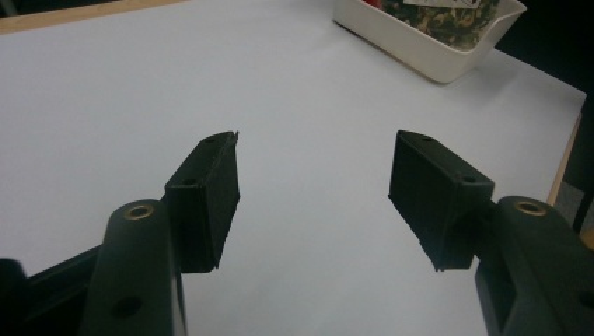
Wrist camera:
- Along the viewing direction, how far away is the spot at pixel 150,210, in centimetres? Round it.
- Approximately 8 centimetres.
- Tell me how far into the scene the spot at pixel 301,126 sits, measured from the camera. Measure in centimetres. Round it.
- Approximately 30 centimetres.
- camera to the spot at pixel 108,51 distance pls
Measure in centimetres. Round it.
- Approximately 33 centimetres.
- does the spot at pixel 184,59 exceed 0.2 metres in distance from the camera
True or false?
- True.
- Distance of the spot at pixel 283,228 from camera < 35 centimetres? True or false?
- True.
